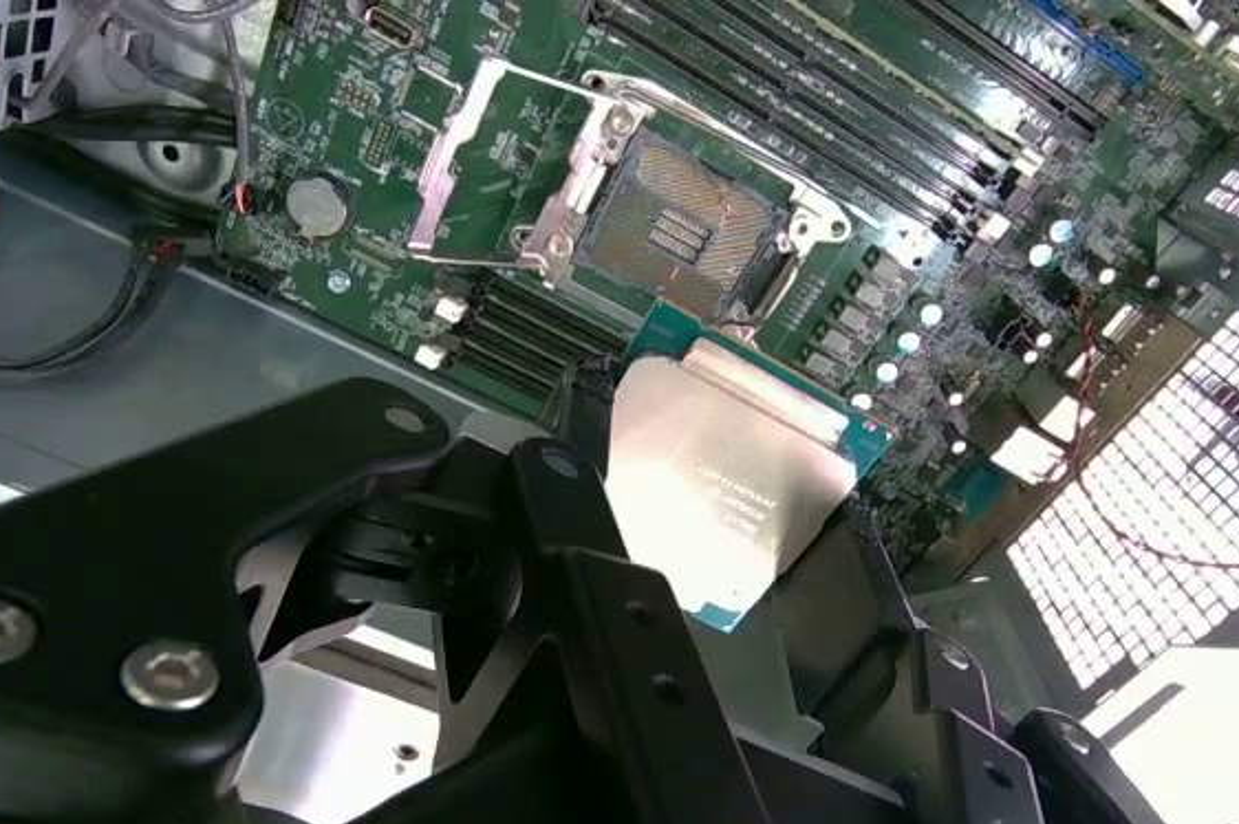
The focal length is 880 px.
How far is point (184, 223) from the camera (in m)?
0.315
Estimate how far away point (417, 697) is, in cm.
22.0
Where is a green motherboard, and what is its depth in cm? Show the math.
Pixel: (891, 192)
Opposite edges: (248, 280), (1151, 280)
Size in pixels = 1151 - 248 = 903 px
True size ~ 32.4 cm
Distance = focal length * true size / size in pixels = 880 * 32.4 / 903 = 31.6 cm
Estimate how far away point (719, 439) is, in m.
0.145
